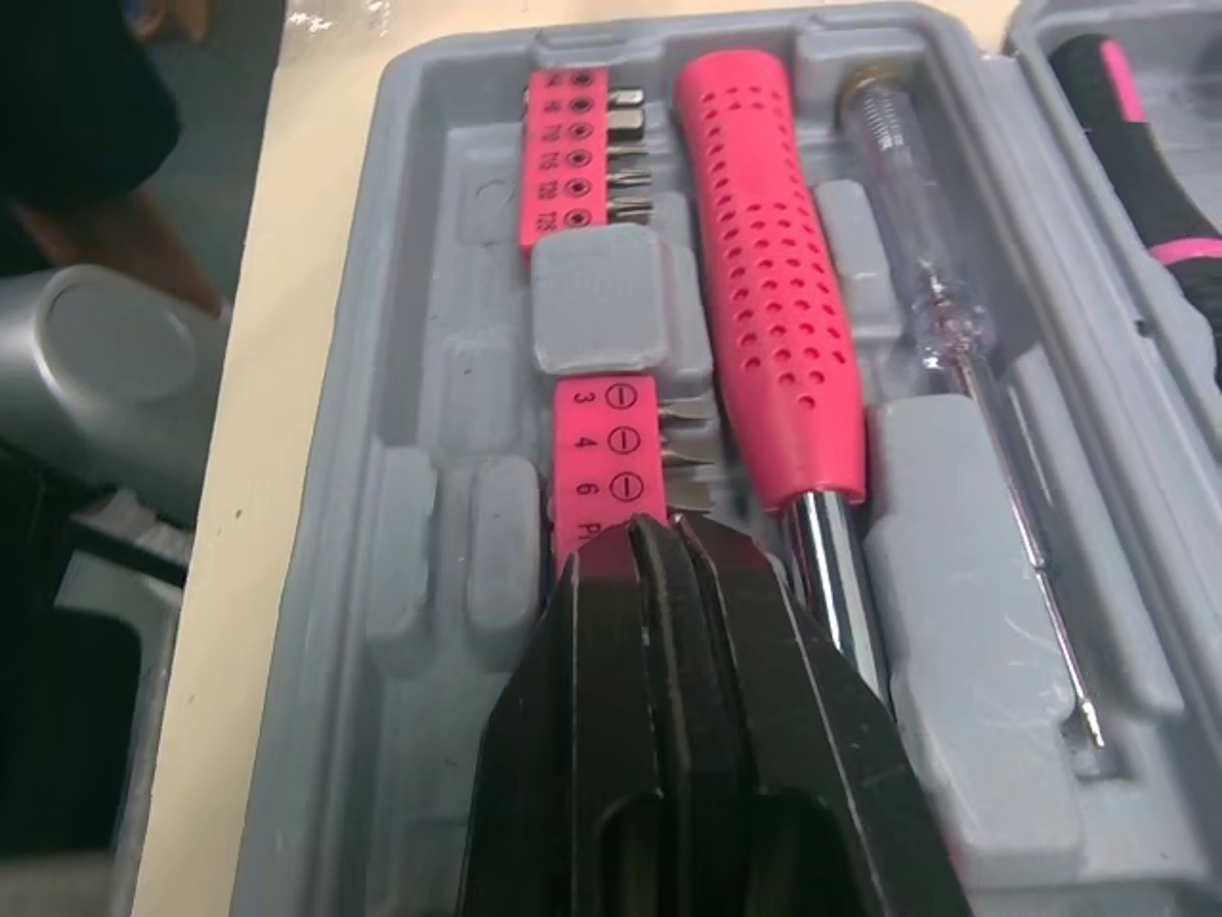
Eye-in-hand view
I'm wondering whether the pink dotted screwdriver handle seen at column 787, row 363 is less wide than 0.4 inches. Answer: no
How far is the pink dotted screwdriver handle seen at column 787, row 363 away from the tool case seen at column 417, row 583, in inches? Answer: 2.5 inches
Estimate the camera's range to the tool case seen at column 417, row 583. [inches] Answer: 4.2 inches
